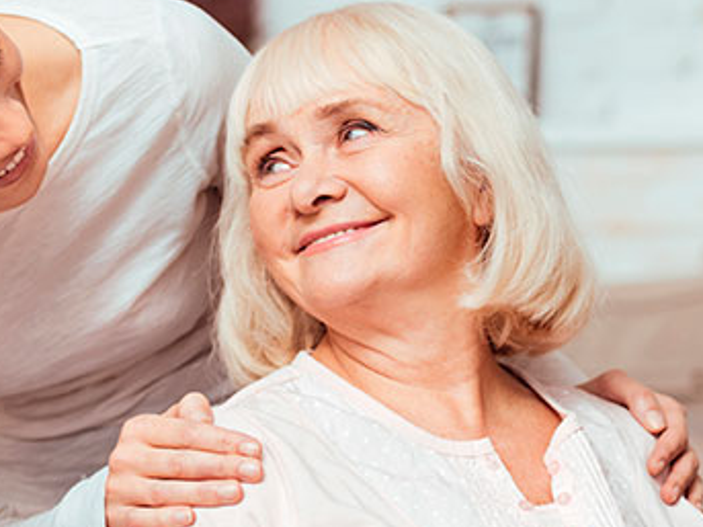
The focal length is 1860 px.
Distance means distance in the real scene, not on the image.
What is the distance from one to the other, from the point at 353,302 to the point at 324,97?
17 cm

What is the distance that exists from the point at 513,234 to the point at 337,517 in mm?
312

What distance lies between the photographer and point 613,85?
3810mm

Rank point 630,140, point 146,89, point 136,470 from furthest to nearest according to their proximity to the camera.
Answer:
point 630,140
point 146,89
point 136,470

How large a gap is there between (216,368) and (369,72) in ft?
1.44

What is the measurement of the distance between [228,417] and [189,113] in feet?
1.30

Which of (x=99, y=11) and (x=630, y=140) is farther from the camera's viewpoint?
(x=630, y=140)

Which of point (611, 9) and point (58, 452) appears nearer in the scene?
point (58, 452)

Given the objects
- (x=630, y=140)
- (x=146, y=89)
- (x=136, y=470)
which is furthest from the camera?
(x=630, y=140)

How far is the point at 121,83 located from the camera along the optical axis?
169 centimetres

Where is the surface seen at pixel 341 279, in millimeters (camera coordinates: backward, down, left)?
(-1482, 13, 8)

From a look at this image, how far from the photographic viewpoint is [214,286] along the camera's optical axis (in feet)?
5.89

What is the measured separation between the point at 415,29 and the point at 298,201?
0.59 feet

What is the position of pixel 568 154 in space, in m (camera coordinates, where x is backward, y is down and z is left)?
(-3.75, -0.22, -0.44)

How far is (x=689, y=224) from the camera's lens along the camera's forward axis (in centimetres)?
369

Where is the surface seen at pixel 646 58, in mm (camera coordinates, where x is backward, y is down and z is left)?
(-3796, -417, -600)

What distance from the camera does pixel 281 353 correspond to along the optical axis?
1608 mm

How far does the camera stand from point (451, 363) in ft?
5.06

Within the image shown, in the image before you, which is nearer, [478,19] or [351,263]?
[351,263]

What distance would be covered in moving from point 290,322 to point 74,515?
246 mm

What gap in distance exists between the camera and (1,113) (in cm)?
149

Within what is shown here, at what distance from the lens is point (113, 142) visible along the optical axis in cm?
169

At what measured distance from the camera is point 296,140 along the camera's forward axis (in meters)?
1.52
